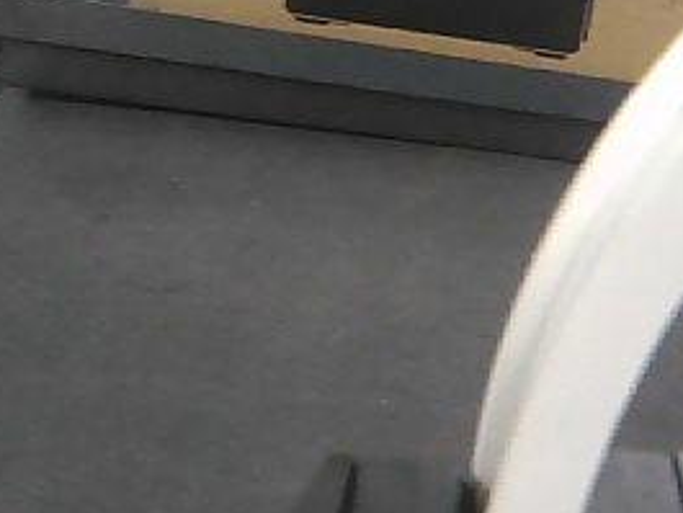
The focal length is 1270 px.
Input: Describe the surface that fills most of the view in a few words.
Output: A flat, dark grey surface
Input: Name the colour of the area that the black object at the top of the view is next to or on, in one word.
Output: Tan
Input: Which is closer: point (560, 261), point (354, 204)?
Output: point (560, 261)
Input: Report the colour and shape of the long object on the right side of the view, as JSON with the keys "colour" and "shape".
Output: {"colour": "white", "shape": "curved"}
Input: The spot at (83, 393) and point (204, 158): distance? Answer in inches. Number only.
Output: 11.7
